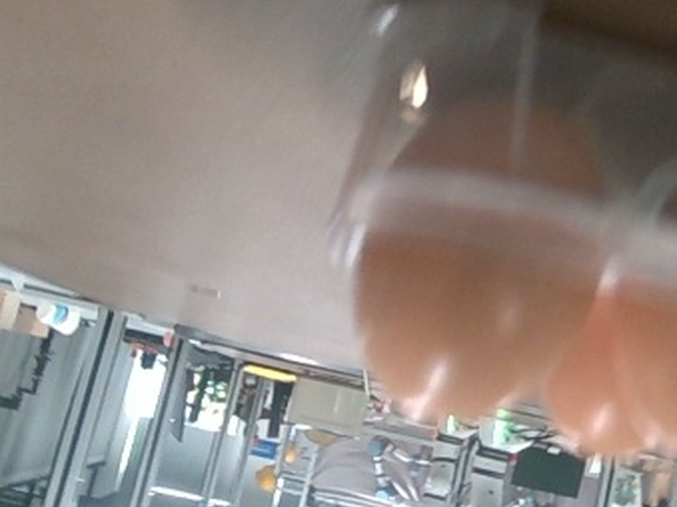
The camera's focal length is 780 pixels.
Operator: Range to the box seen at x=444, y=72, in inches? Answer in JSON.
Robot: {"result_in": 4.8}
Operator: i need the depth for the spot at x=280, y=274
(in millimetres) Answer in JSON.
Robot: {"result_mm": 454}
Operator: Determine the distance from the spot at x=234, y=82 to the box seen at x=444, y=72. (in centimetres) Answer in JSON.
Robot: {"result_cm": 7.1}
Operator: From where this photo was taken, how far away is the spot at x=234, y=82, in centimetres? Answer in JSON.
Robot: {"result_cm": 18.0}
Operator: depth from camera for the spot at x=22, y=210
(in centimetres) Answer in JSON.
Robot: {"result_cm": 44.9}
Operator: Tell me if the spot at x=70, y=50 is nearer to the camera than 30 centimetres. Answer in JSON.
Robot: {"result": true}
